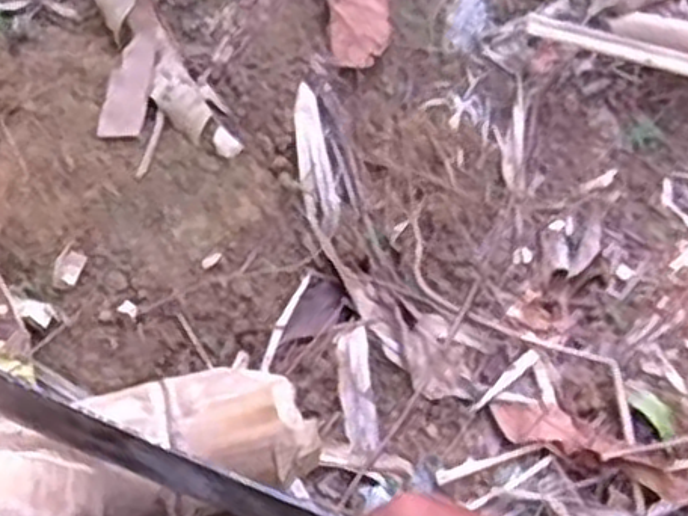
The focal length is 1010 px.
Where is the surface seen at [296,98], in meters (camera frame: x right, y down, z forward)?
(-0.036, -0.118, 0.760)

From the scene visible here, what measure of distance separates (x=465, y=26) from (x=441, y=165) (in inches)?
5.35

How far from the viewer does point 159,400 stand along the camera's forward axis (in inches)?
23.30

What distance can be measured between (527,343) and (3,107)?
0.399m

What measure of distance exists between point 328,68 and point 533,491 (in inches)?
13.66

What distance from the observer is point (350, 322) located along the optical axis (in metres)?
0.708

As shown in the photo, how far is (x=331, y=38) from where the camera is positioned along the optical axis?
0.774 metres

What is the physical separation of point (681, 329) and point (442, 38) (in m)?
0.290

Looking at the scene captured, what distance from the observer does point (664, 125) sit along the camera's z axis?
2.590 feet

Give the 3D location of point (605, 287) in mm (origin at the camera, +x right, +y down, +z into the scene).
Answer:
(183, 21, 719)

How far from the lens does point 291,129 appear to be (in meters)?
0.753

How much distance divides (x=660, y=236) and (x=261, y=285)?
11.43 inches

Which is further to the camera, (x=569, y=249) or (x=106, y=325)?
(x=569, y=249)

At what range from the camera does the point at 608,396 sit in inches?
26.77

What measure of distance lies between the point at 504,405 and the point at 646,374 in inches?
3.99

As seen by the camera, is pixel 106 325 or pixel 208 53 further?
pixel 208 53

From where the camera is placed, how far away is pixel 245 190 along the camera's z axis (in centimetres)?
72.4

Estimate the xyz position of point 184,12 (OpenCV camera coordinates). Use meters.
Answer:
(-0.124, -0.189, 0.787)

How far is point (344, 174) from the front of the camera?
0.748m

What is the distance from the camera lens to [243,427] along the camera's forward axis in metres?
0.587
